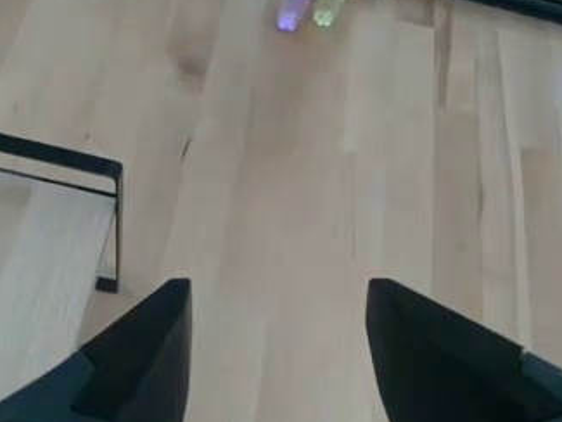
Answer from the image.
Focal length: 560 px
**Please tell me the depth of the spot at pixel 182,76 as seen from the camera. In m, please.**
0.540 metres

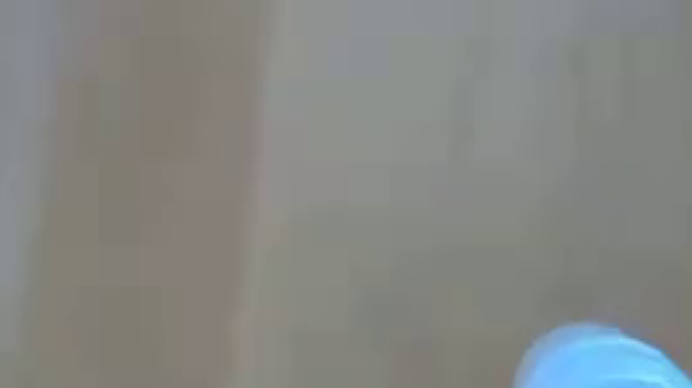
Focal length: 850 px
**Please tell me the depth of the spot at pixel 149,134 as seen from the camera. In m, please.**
0.200 metres

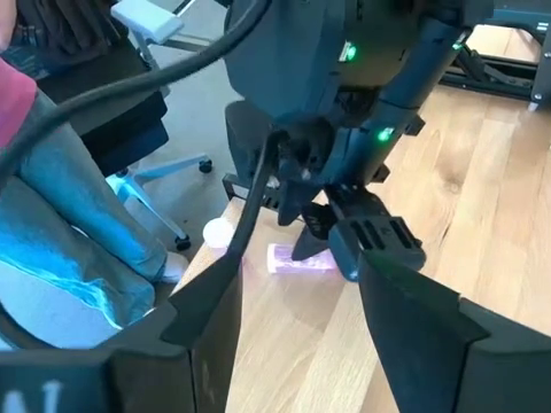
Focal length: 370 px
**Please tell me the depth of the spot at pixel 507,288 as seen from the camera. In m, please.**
0.454 metres

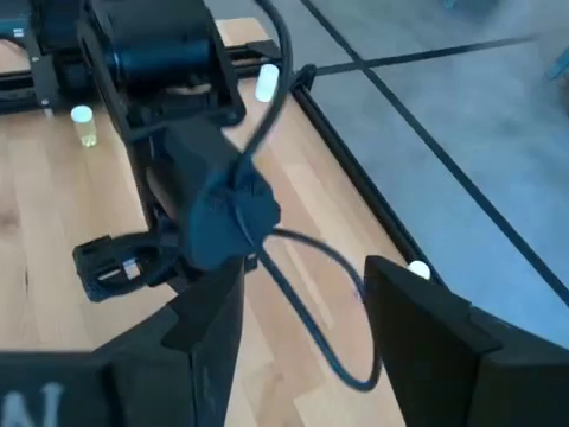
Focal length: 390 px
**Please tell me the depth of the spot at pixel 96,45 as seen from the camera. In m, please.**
0.206 metres

